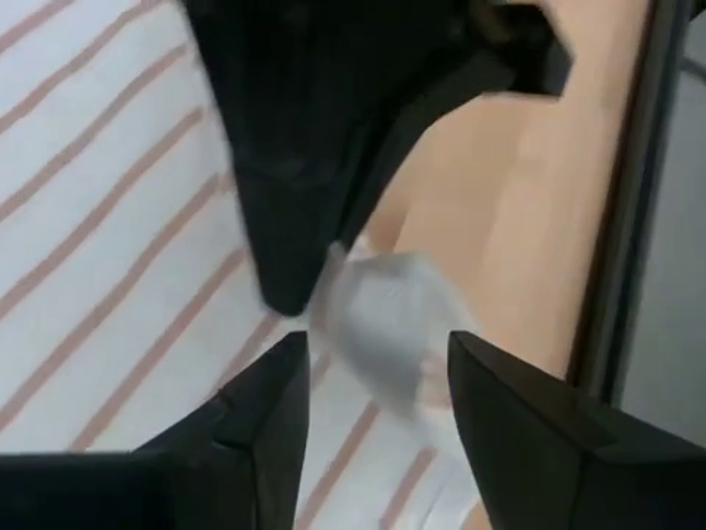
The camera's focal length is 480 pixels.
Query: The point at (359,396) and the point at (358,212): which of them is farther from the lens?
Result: point at (359,396)
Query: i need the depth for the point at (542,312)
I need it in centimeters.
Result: 27.1
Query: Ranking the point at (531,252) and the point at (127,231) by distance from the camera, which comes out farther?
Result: point at (531,252)
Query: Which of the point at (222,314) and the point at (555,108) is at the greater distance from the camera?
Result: point at (555,108)
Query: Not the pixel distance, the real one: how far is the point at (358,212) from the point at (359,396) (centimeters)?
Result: 13.4
